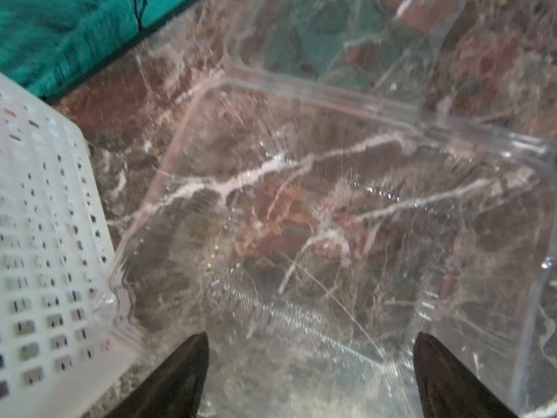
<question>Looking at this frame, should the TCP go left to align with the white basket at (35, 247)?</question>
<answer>Yep</answer>
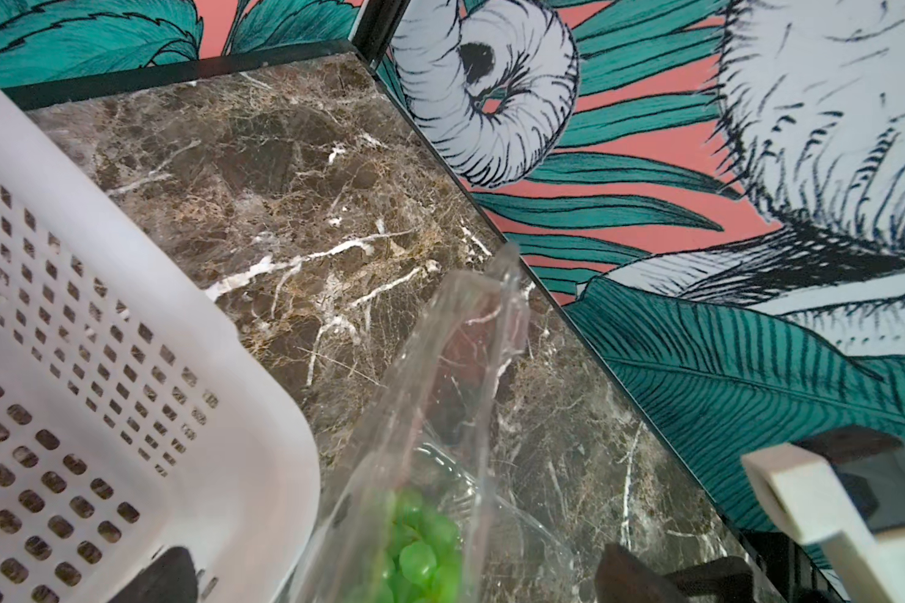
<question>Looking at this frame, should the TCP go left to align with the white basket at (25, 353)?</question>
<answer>Yep</answer>
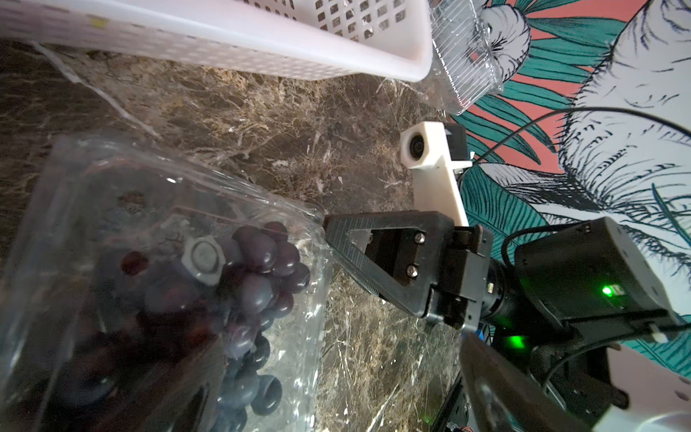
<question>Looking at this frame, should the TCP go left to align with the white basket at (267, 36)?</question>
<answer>Yep</answer>
